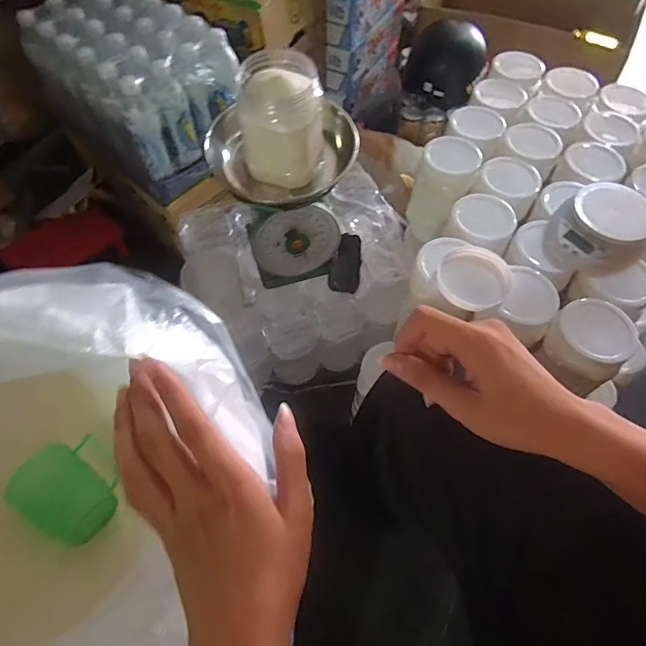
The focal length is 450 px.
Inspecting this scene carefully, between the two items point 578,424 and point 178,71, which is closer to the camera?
point 578,424

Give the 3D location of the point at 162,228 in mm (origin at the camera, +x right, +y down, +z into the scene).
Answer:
(-369, -217, 1034)

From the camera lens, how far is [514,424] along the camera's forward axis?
309 mm

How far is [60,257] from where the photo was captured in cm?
105.3

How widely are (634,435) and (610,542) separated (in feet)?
0.455

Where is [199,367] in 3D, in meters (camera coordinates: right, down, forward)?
(-0.082, 0.029, 0.299)

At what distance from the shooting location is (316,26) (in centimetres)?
110.0

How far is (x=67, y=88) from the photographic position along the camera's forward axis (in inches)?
34.66

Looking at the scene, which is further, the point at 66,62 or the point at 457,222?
the point at 66,62

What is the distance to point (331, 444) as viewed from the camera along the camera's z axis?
73.9 cm

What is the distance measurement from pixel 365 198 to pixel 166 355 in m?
0.683

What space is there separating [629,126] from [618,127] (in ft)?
0.101

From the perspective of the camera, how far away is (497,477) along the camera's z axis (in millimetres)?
417

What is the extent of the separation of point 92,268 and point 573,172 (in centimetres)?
70.7

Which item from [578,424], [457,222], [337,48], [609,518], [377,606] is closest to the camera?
[578,424]

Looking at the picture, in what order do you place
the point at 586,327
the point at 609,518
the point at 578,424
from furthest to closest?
the point at 586,327
the point at 609,518
the point at 578,424

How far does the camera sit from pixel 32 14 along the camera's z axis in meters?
0.877

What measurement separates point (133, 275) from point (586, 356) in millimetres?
504

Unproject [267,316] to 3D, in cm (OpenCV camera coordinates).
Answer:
(-10.1, -1.2, 82.0)

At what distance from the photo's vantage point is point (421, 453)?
1.418ft

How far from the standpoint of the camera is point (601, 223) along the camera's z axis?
615mm

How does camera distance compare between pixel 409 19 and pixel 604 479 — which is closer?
pixel 604 479

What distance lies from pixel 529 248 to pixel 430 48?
0.759 m
